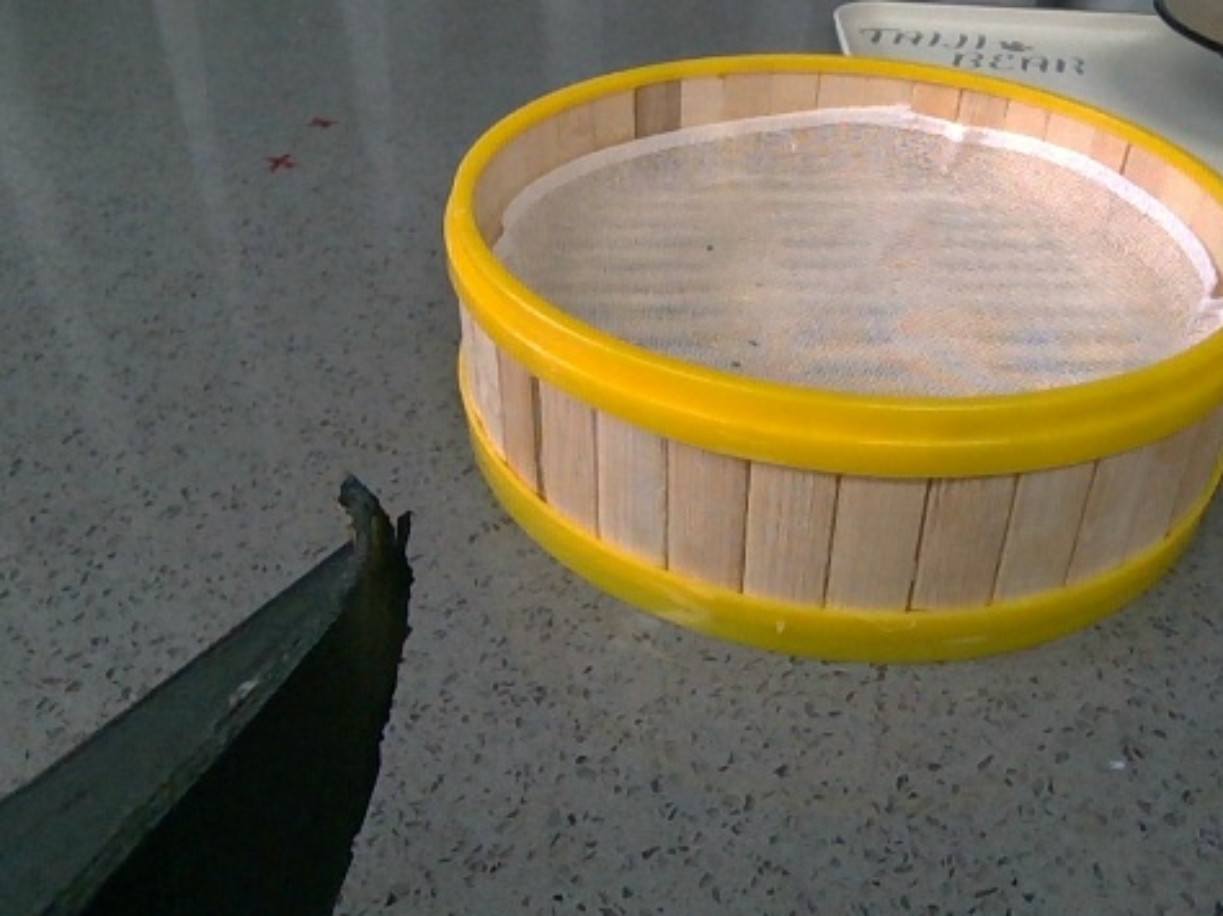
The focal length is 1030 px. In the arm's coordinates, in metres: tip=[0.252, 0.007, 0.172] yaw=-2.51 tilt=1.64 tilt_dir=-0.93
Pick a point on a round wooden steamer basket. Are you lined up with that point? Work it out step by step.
Round wooden steamer basket: pixel (762, 512)
Where the gripper would land if it went straight down: below the picture
Offset right in the picture ≈ -0.002 m
Offset up in the picture ≈ 0.087 m
Picture right, in the arm's axes = (cos(yaw), sin(yaw)) = (cos(-2.51), sin(-2.51)) = (-0.807, -0.590)
Picture up, in the arm's axes = (-sin(yaw), cos(yaw)) = (0.590, -0.807)
Move = offset right × picture right + offset up × picture up = -0.002 × (-0.807, -0.590) + 0.087 × (0.590, -0.807) = (0.053, -0.069) m
Target = tip + move = (0.252, 0.007) + (0.053, -0.069) = (0.305, -0.062) m
Distance to move = √(0.053² + (-0.069)²) = 0.087 m
Lined up (within 0.02 m)? 0.087 ≥ 0.02, so no
